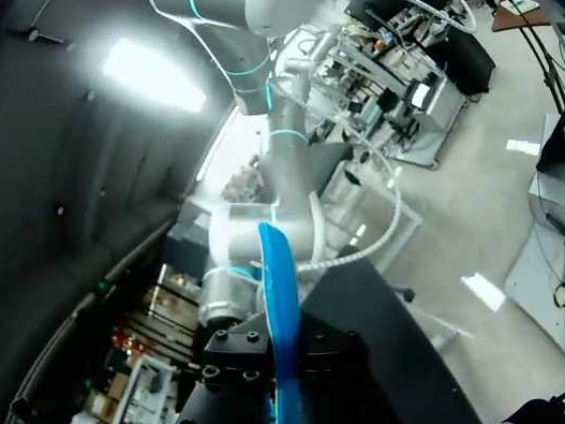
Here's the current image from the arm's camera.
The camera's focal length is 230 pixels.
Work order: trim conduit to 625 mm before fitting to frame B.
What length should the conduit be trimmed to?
The conduit should be trimmed to 625 mm.
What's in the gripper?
A thin, curved blue piece appears to be held between the black jaws.
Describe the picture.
A wrist camera looks past a black gripper and an upright blue strip toward a grey robot arm in a cluttered workshop or lab with a light floor and a bright ceiling light.
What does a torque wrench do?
It tightens a fastener to a set amount of torque.
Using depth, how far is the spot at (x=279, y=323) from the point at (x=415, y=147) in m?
2.03m
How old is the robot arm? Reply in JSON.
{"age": null, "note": "can't tell from the photo"}
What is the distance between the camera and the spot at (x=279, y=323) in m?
0.08m
